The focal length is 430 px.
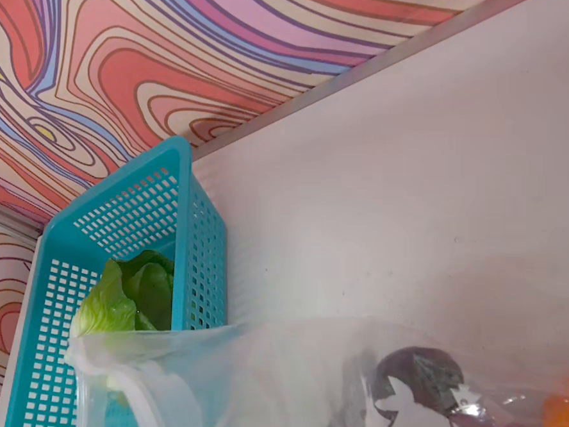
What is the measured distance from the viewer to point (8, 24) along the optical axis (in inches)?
17.65

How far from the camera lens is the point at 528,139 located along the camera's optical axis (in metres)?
0.36

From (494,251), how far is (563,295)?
0.05 metres

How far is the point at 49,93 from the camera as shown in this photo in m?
0.53

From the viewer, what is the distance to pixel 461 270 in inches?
13.53

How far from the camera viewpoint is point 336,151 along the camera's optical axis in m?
0.45

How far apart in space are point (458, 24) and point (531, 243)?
218mm

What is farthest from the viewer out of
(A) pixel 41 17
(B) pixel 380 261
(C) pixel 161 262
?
(A) pixel 41 17

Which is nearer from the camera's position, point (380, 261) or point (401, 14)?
point (380, 261)

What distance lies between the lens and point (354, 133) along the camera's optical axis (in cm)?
45.0

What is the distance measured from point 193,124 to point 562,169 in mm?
387

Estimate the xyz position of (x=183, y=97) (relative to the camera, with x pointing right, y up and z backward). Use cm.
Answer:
(-12.9, 13.3, -54.1)

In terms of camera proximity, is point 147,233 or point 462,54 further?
point 147,233

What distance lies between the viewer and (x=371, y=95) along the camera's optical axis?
1.506ft

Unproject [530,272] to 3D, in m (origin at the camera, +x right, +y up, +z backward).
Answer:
(0.151, -0.038, -0.323)

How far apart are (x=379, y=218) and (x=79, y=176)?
499mm

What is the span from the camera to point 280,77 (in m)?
0.52

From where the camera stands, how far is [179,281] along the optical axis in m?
0.34

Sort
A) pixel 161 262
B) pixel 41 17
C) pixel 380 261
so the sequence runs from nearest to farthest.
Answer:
pixel 380 261, pixel 161 262, pixel 41 17

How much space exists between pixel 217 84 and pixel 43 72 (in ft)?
0.71

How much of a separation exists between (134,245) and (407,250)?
0.33 meters

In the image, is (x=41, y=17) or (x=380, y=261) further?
(x=41, y=17)

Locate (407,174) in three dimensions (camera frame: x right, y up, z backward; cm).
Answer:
(9.4, 2.7, -40.1)
